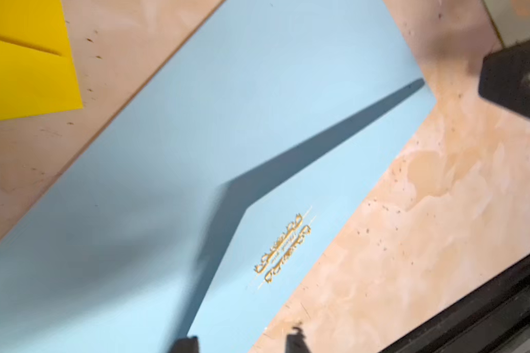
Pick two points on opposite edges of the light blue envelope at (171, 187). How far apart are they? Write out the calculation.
Real size ~ 11.0 cm
Opposite edges: (107, 128), (288, 297)
Size in pixels = sqrt((288 - 107)**2 + (297 - 128)**2) = 248 px
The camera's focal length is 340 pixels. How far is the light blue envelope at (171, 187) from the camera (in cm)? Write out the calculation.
Depth = focal length * real size / size in pixels = 340 * 11.0 / 248 = 15.1 cm
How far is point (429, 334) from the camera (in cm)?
20.8
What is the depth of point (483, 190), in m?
0.21
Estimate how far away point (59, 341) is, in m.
0.13
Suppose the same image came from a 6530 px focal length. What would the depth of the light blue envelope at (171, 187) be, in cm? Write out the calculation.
Depth = focal length * real size / size in pixels = 6530 * 11.0 / 248 = 289.6 cm
